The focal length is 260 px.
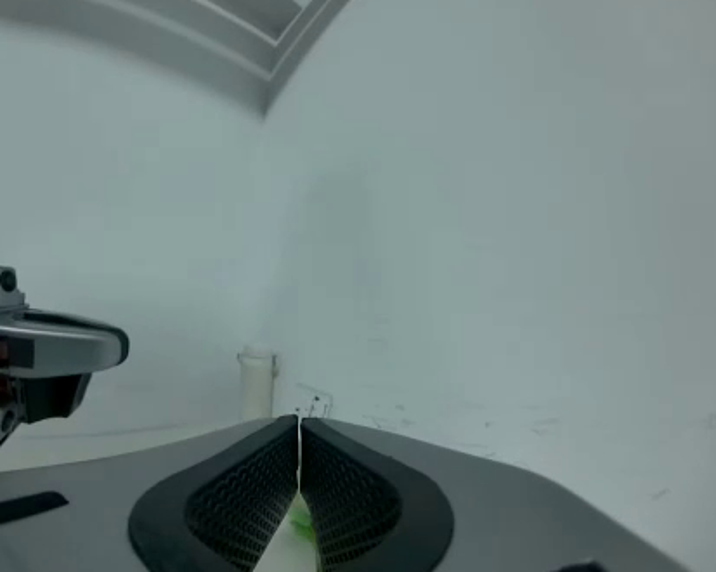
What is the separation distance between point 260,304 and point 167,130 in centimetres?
44.7

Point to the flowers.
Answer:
(302,524)

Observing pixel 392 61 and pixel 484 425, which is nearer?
pixel 484 425

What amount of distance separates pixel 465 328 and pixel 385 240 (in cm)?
16.0

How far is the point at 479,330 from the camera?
0.952 ft

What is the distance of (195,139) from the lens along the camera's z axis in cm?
47.6

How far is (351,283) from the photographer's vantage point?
405mm

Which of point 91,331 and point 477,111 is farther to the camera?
point 477,111

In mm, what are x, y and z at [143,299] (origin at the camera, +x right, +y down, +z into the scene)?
(-410, 26, 397)

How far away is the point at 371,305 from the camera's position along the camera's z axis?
0.379m

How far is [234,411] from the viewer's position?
552mm

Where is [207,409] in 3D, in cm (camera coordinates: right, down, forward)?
(-33.1, 28.8, 49.6)

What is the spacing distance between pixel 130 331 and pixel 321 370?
373 mm

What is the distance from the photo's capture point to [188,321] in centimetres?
47.2

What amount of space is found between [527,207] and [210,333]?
0.599 metres

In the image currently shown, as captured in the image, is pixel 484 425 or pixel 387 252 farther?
pixel 387 252

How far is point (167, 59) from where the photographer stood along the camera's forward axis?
1.295 ft

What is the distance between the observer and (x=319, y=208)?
462mm
